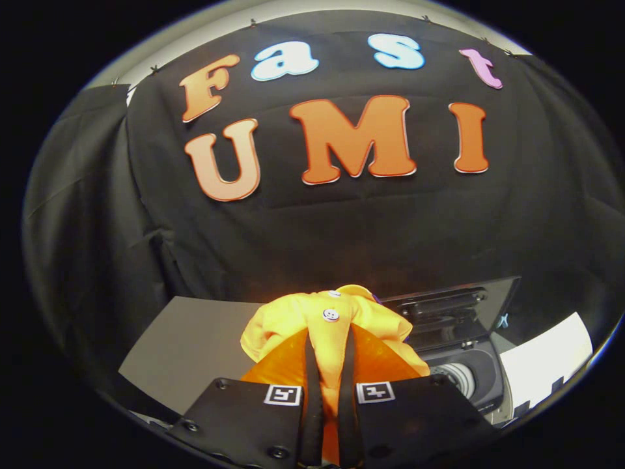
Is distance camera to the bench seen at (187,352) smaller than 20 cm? no
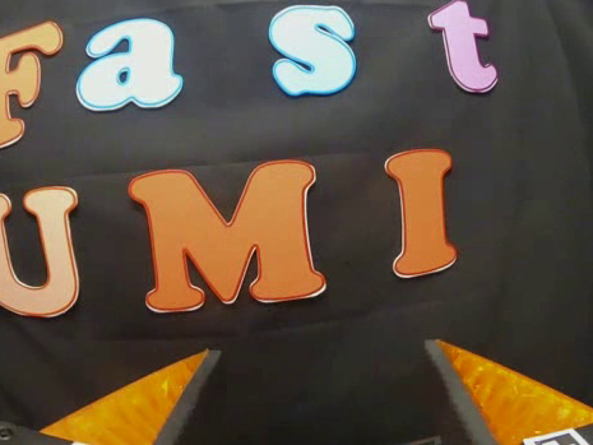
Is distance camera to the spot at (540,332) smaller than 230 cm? yes
